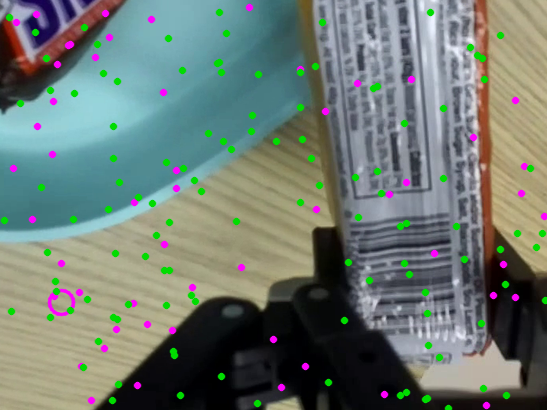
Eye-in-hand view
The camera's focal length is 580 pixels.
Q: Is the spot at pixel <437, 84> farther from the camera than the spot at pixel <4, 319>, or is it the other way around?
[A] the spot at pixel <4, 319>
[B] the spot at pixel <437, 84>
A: [A]
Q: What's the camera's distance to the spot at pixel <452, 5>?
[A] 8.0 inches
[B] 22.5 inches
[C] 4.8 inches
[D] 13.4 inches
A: [C]
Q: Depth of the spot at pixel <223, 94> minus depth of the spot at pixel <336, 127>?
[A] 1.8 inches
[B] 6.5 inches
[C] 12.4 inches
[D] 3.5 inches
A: [A]
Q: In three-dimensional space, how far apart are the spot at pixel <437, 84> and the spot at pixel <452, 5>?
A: 0.7 inches
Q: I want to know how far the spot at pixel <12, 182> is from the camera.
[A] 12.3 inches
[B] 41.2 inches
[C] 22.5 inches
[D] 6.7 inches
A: [D]
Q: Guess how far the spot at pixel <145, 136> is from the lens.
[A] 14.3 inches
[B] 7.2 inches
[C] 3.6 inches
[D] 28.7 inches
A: [B]
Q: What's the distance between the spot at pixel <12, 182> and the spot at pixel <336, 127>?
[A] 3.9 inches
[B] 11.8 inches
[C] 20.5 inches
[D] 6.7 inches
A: [A]
